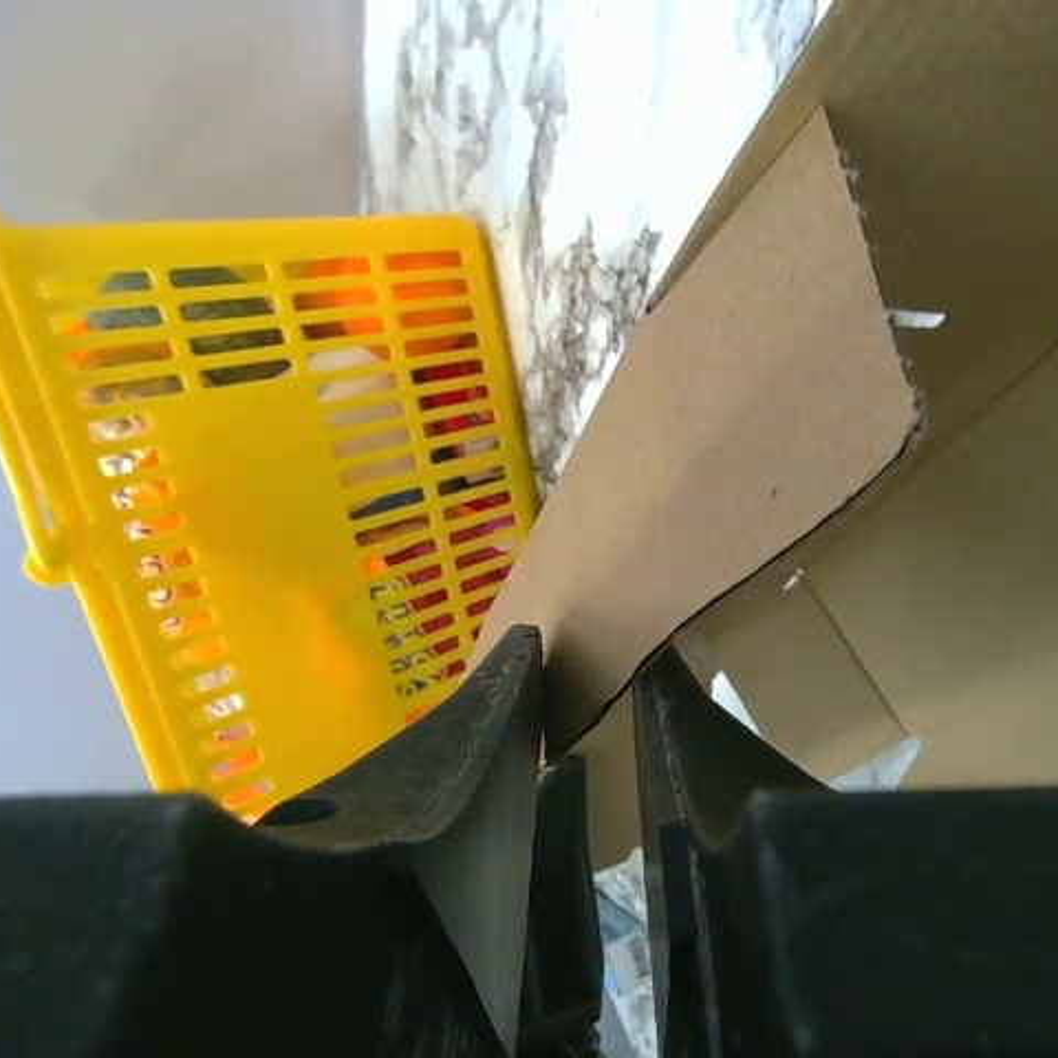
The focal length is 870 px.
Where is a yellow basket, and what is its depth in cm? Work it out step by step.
Pixel: (256, 428)
Opposite edges: (25, 530), (511, 370)
Apparent size = √((511 − 25)² + (530 − 370)²) = 512 px
Real size ≈ 24.2 cm
Distance from the camera = focal length × real size / apparent size = 870 × 24.2 / 512 = 41.1 cm
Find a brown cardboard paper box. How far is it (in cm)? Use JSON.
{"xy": [1021, 508], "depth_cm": 20.9}
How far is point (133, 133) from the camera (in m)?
0.555
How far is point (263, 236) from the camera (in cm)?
40.3
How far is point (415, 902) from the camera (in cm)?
6.4
